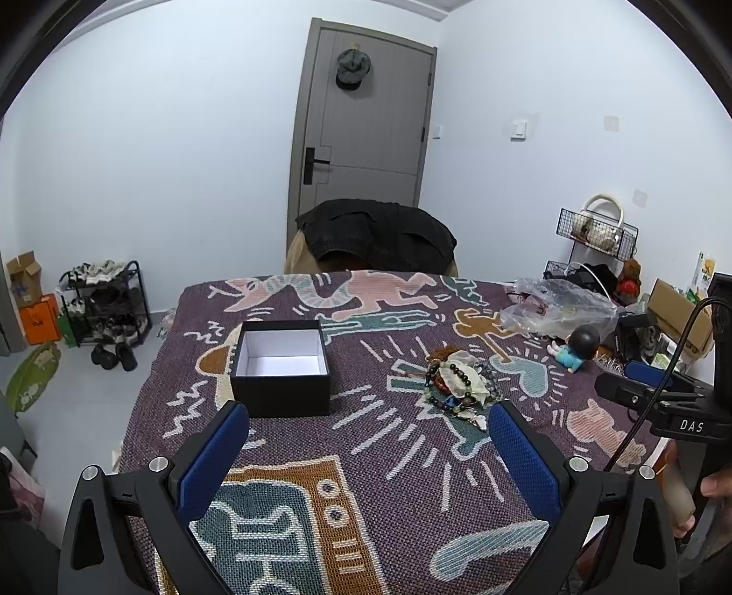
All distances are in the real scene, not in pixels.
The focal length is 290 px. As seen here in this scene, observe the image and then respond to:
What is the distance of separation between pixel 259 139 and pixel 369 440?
1705 millimetres

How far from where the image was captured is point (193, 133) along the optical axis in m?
1.261

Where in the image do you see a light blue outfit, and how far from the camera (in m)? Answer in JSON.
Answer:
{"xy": [569, 358], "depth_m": 0.415}

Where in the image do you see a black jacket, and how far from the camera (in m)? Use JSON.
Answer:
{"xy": [379, 237], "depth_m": 0.836}

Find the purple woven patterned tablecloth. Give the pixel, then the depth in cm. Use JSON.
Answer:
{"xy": [374, 461], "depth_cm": 24.9}

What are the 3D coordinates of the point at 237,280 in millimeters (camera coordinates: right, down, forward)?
(-260, -38, 545)

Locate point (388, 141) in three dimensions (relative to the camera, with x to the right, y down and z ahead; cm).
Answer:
(14.3, -102.6, 168.3)

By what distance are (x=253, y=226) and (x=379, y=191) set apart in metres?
0.840

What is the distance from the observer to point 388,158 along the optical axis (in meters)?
1.737

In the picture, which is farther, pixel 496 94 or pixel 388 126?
pixel 388 126

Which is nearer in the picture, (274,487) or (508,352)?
(274,487)

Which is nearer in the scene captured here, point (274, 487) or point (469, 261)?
point (274, 487)

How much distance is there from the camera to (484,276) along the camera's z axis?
1374 mm

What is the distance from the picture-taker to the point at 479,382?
1.071 ft

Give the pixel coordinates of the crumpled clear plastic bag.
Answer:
[559, 311]

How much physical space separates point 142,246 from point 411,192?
1834 millimetres

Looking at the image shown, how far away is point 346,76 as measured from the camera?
132.8cm

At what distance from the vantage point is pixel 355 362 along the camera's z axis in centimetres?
39.8

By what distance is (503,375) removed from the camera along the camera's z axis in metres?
0.396

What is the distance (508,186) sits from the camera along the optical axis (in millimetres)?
1160

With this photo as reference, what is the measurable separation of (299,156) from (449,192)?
92.0cm
